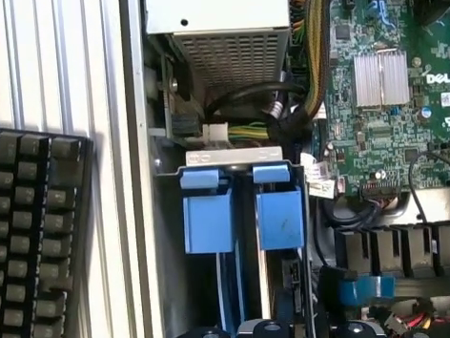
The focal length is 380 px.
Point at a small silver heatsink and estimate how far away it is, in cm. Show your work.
Position in the image: (379, 72)
Edges: (354, 80), (407, 76)
Size in pixels = √((407 - 354)² + (80 - 76)²) = 53 px
Real size ≈ 4.4 cm
Depth = focal length × real size / size in pixels = 380 × 4.4 / 53 = 31.5 cm
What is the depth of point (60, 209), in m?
0.296
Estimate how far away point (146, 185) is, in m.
0.159
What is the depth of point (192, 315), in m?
0.219
